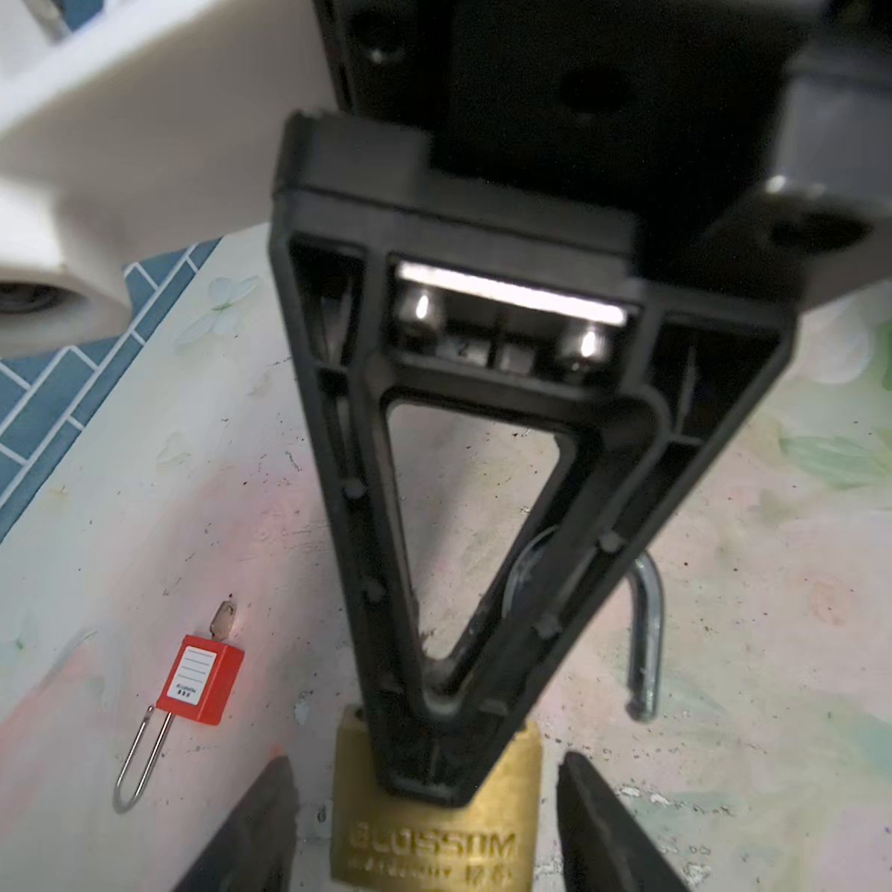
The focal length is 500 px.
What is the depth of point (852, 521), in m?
0.26
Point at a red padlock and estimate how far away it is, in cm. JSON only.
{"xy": [201, 679], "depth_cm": 32.0}
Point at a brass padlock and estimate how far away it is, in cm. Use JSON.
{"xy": [438, 850], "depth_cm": 8.8}
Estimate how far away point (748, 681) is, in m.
0.24
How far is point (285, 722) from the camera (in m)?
0.31
